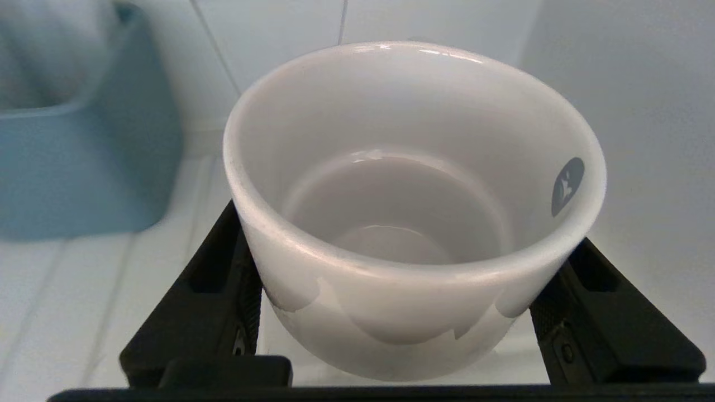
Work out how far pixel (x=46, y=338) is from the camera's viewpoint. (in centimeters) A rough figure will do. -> ~15 cm
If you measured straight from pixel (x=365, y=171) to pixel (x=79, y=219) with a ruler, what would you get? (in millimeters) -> ~200 mm
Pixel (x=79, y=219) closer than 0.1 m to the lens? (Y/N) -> N
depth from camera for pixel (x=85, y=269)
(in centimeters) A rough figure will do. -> ~17 cm
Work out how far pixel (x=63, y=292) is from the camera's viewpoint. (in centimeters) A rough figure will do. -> ~17 cm
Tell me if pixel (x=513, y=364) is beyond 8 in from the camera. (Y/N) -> N
